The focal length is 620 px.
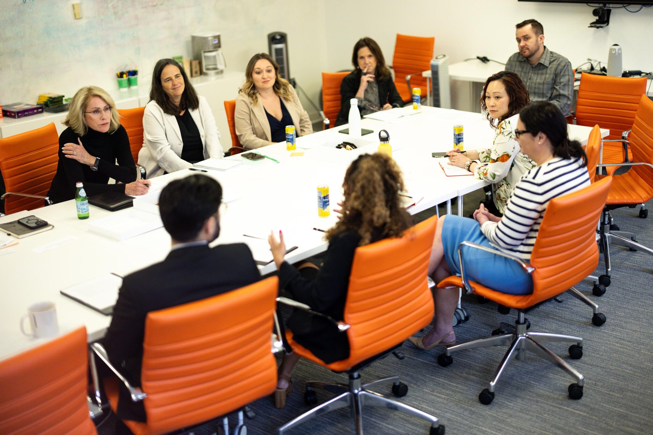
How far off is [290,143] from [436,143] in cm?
93

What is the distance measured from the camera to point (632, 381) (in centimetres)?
274

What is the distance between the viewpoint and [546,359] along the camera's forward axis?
2.80 metres

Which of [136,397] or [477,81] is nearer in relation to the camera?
[136,397]

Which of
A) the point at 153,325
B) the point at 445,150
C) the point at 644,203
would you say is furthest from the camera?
the point at 644,203

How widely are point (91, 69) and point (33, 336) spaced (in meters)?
4.10

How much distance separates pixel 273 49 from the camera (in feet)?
22.5

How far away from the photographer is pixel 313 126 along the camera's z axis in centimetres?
749

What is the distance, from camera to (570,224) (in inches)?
96.6

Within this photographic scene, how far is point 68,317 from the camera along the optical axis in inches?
84.5

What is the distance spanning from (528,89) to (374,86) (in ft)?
4.07

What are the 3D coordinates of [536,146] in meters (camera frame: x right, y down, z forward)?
(0.89, -0.30, 2.65)

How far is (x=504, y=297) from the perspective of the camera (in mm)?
2656

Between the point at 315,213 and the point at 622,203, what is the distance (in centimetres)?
179

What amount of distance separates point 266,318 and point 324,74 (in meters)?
3.59

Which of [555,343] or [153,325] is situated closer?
[153,325]

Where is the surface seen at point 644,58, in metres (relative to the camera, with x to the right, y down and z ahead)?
(2.75, -1.37, 5.39)

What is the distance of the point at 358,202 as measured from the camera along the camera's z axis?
2.18m

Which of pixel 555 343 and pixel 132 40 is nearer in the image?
pixel 555 343

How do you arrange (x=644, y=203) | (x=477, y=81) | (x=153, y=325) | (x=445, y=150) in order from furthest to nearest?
(x=477, y=81)
(x=644, y=203)
(x=445, y=150)
(x=153, y=325)

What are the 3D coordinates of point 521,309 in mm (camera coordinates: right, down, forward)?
(850, 402, 2717)

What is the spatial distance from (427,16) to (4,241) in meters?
5.17

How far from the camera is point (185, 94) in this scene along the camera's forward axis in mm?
4125
